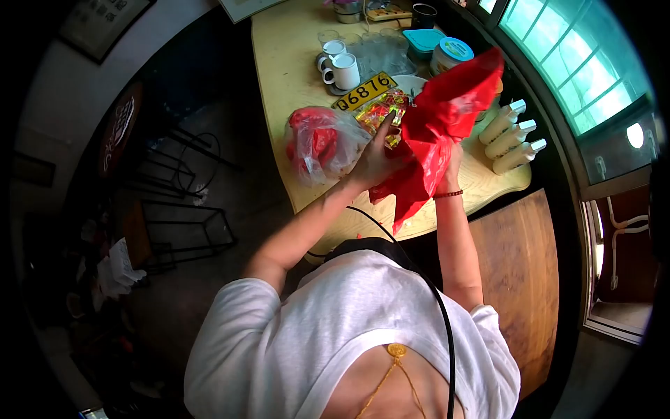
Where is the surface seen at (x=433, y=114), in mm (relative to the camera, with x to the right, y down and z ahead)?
(148, -141, 283)

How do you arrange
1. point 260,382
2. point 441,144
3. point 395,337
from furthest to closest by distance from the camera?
point 441,144, point 395,337, point 260,382

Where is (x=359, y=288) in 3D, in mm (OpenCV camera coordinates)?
(27, 99, 249)

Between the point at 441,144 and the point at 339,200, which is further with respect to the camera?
the point at 339,200

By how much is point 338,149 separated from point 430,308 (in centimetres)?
47.0

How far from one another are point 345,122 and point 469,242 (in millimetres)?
392

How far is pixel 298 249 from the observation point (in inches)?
13.70

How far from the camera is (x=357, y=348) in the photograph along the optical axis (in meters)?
0.176

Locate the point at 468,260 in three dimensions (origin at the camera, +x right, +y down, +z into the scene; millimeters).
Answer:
(231, 94, 318)

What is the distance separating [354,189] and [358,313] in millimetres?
187

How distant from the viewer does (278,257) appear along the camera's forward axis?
33.3 centimetres

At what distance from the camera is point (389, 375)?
0.490 feet

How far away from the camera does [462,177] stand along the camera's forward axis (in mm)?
585

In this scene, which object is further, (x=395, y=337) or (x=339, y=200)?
(x=339, y=200)

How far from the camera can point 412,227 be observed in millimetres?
595

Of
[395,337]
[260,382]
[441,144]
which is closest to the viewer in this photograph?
[260,382]

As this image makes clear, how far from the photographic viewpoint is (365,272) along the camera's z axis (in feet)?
0.906

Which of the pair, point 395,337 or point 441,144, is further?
point 441,144

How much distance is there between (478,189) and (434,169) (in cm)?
44.9

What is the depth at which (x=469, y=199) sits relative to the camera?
0.572 metres

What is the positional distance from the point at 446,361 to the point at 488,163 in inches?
25.46

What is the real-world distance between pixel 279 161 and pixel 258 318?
1.863ft

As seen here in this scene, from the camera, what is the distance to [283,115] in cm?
70.6
